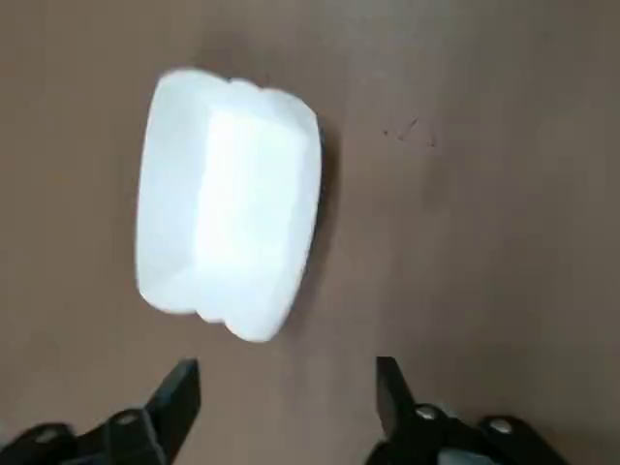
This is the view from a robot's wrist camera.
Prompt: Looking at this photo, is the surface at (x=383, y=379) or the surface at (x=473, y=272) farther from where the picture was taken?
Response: surface at (x=473, y=272)

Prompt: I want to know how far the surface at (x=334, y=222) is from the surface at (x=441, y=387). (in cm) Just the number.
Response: 13.4

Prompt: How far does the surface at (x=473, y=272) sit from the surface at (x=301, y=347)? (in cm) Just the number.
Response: 13.0

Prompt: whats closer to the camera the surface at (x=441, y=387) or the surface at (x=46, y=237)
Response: surface at (x=441, y=387)

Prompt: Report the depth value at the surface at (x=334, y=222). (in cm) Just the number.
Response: 24.6

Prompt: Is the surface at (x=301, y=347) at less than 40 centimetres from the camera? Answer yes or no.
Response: yes

